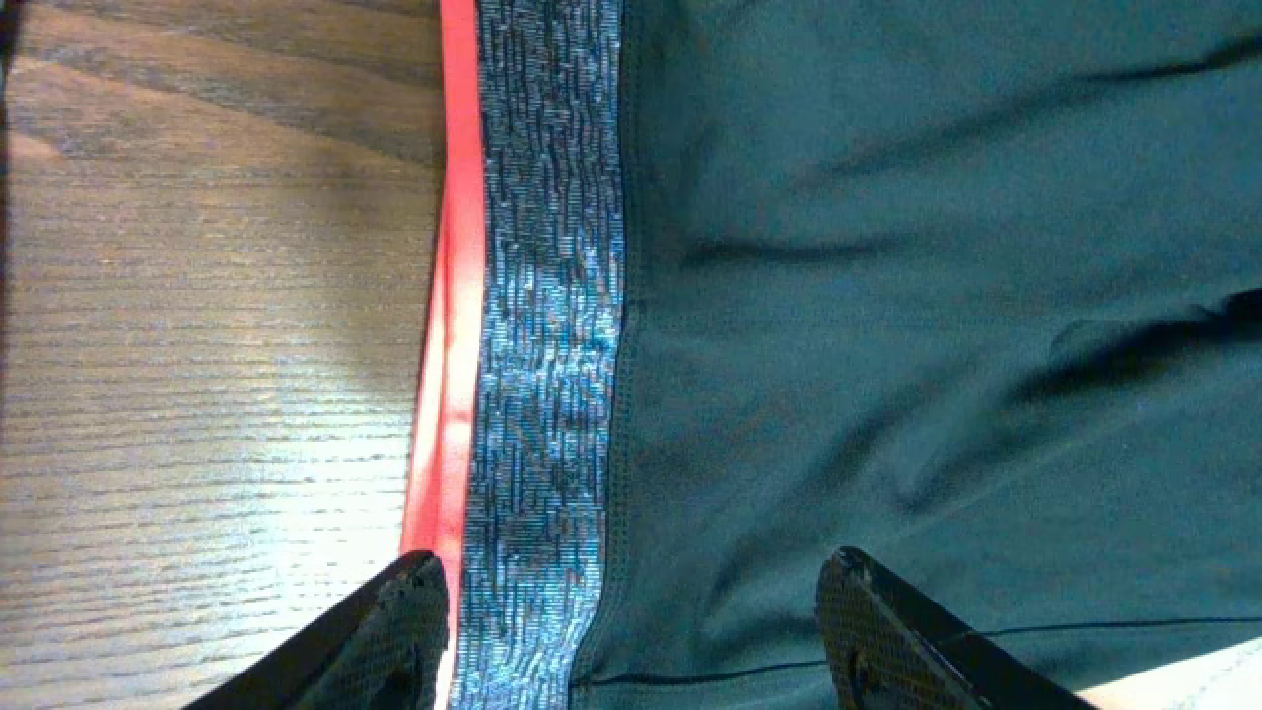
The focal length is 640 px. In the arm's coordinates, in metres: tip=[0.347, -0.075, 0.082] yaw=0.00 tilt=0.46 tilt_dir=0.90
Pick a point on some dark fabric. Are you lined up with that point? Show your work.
Dark fabric: at (939, 377)
Going straight down, the gripper lands at: (539, 442)
Error right in the picture ≈ 0.136 m
Error up in the picture ≈ 0.014 m
Picture right, in the arm's axes = (cos(yaw), sin(yaw)) = (cos(0.00), sin(0.00)) = (1.000, 0.000)
Picture up, in the arm's axes = (-sin(yaw), cos(yaw)) = (0.000, 1.000)
Move = error right · picture right + error up · picture up = 0.136 · (1.000, 0.000) + 0.014 · (0.000, 1.000) = (0.136, 0.014) m
New position = tip + move = (0.347, -0.075) + (0.136, 0.014) = (0.483, -0.061) m
Length of the move = √(0.136² + 0.014²) = 0.137 m
Lined up (within 0.02 m)? 0.137 ≥ 0.02, so no
